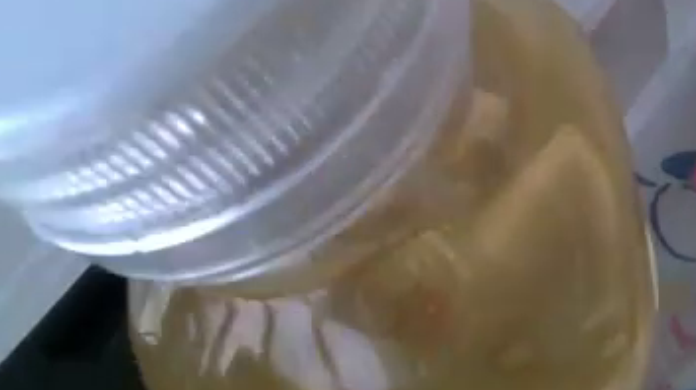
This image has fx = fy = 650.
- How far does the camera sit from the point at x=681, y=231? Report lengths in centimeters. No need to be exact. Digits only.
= 18
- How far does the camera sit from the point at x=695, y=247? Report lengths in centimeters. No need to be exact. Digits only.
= 18
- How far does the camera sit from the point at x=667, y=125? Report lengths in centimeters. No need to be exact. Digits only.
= 20
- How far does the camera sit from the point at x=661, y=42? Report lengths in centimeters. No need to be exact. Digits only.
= 21
